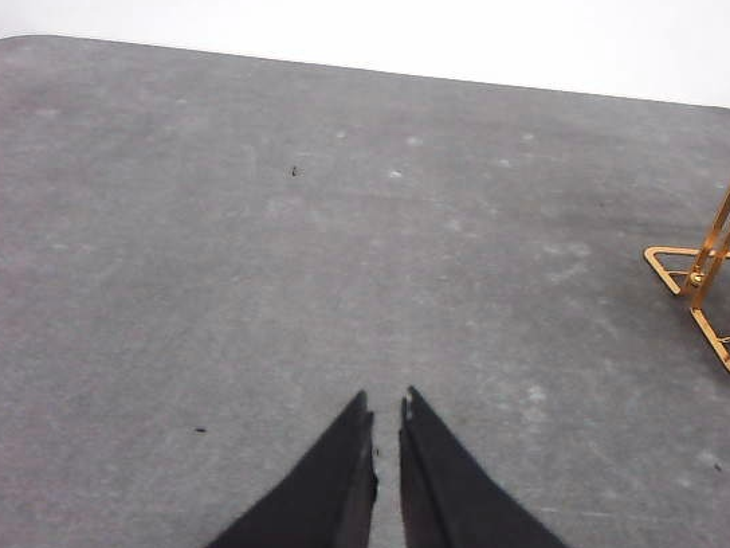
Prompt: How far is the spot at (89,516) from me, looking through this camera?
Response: About 0.221 m.

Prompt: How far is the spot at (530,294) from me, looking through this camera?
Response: About 0.359 m.

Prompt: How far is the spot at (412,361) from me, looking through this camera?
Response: About 0.302 m.

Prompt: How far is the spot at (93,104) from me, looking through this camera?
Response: About 0.540 m.

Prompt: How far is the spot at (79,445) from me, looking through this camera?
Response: About 0.246 m.

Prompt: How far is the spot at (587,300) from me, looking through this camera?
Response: About 0.361 m.

